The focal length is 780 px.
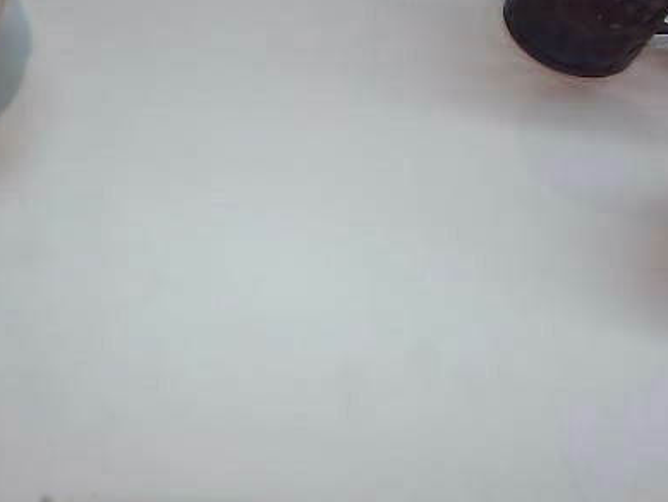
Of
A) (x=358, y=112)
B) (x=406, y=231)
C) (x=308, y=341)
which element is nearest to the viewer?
(x=308, y=341)

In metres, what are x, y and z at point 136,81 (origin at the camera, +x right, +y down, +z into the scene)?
(-0.090, -0.077, 0.349)

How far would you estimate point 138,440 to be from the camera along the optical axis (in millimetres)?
271

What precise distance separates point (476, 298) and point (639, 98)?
0.154 meters

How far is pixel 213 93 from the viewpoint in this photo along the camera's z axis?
13.94 inches

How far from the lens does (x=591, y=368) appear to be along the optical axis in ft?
1.054

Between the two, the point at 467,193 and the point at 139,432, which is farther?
the point at 467,193

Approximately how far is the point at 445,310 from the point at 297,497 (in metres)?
0.097

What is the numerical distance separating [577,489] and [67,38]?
288mm

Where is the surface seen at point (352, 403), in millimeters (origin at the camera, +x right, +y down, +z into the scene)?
(7, 57, 294)

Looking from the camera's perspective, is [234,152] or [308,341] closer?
[308,341]

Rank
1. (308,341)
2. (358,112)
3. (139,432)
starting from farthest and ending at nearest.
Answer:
1. (358,112)
2. (308,341)
3. (139,432)

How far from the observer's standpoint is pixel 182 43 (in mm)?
365

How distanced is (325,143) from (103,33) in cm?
11.7

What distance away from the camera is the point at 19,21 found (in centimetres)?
35.3

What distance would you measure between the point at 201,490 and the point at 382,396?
2.97 inches

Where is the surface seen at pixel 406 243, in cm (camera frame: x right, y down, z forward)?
(3.0, -0.3, 33.4)

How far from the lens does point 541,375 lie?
31.6 centimetres

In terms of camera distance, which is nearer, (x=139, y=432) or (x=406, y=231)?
(x=139, y=432)

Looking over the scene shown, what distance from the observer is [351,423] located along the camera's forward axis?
11.40 inches

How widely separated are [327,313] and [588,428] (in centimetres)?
10.8

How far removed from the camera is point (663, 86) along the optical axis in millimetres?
411

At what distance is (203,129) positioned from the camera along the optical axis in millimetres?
343
